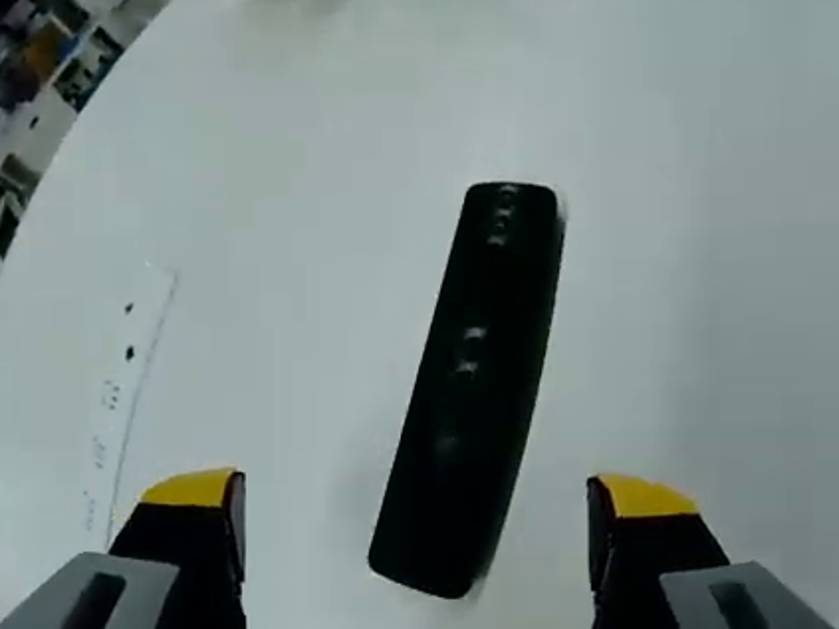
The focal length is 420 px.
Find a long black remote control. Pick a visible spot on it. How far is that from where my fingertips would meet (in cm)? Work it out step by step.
Where the fingertips would meet: at (413, 429), depth ≈ 12.4 cm
Long black remote control: at (465, 433), depth ≈ 13.3 cm
Ahead = object depth - fingertip depth = 13.3 - 12.4 = 0.9 cm
Right of the fingertips ≈ 1.7 cm
Down from the fingertips ≈ 0.5 cm
Total distance = √(ahead² + right² + down²) = √(0.9² + 1.7² + 0.5²) = 2.0 cm
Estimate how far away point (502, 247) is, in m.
0.15
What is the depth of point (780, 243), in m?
0.12
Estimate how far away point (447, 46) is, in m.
0.23
